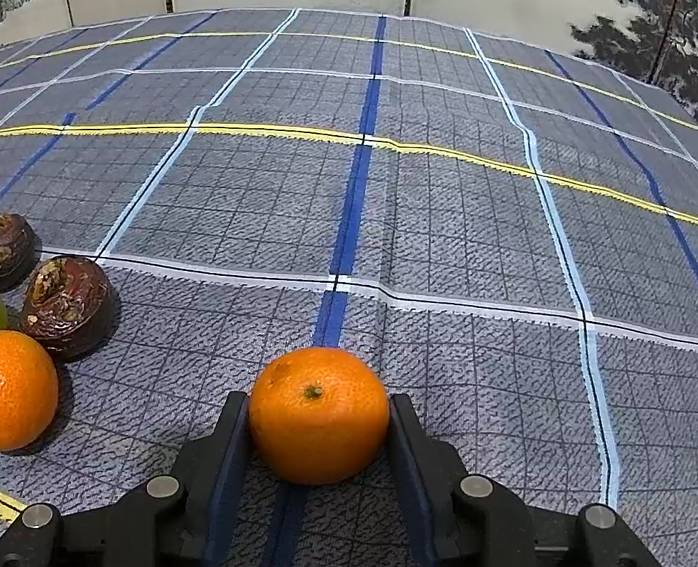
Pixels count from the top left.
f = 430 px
mandarin pixel	(318, 416)
pixel (282, 112) observed depth (m)	0.252
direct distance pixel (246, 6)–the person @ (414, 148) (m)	Can't see any person
depth to pixel (113, 111) (m)	0.255
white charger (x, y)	Not in the image
